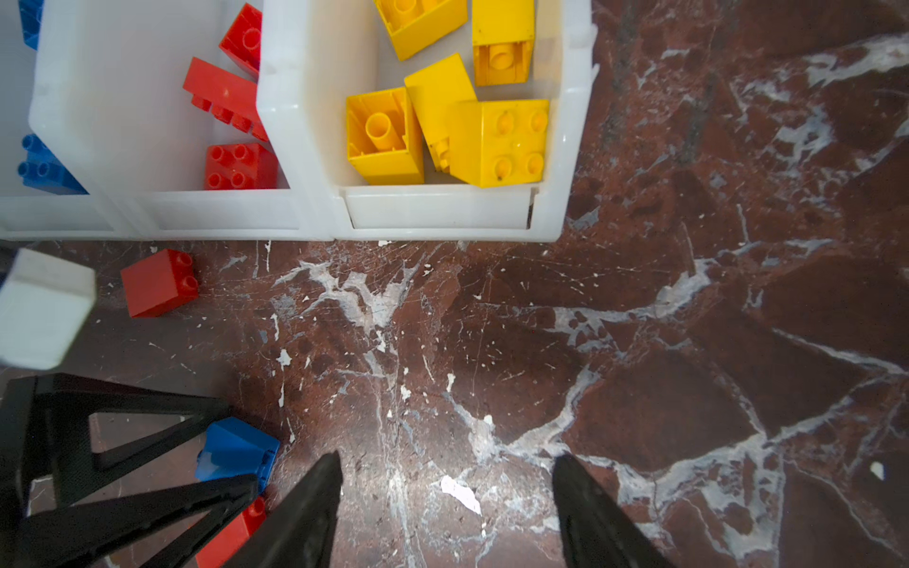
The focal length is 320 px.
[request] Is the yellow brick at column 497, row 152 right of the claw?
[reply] yes
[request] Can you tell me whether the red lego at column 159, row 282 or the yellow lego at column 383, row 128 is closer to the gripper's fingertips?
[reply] yellow lego
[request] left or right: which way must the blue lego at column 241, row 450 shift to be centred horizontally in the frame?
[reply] right
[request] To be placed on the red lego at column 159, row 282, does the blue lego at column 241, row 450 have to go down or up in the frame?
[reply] up
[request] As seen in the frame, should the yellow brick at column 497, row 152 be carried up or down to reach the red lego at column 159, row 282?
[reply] down
